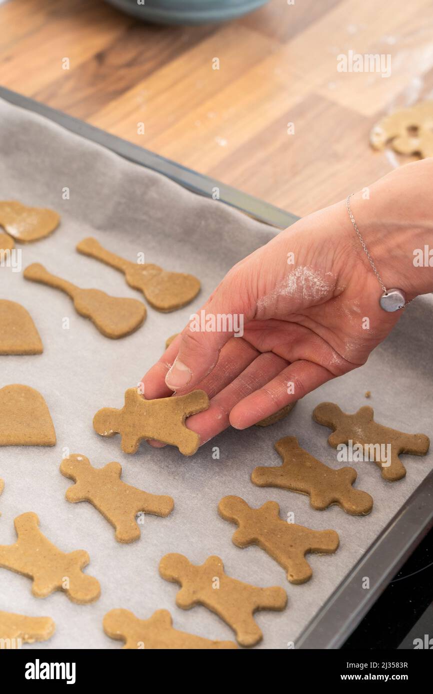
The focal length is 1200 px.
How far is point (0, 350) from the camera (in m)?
0.650
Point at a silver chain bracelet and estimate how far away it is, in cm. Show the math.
Location: (388, 295)
Endpoints: (347, 195), (397, 309)
Span in pixels = sqrt((397 - 347)^2 + (309 - 195)^2) = 124 px
Actual span ≈ 6.3 cm
Depth = focal length * actual span / span in pixels = 1200 * 6.3 / 124 = 61.0 cm
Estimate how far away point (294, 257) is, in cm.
60.4
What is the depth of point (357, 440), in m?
0.617
